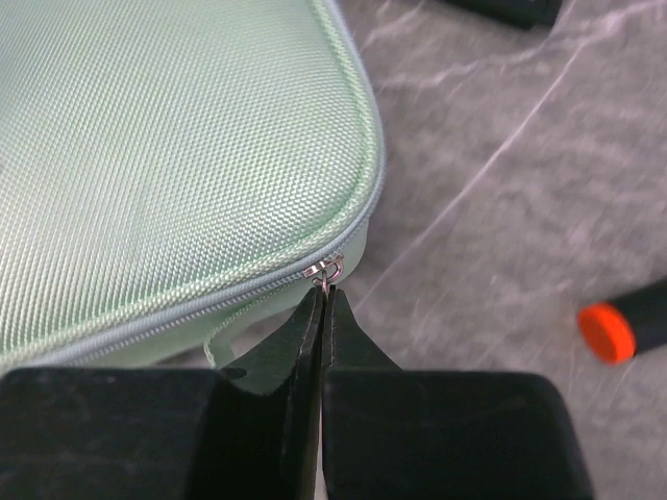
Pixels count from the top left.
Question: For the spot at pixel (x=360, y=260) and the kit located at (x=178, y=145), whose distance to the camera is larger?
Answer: spot at pixel (x=360, y=260)

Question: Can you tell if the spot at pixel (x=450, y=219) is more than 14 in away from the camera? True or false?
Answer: False.

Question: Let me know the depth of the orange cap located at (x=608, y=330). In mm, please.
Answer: 214

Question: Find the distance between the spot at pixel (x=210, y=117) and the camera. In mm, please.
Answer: 154

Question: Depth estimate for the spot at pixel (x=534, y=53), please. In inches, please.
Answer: 10.1

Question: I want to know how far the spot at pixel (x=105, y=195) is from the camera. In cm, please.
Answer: 14.8

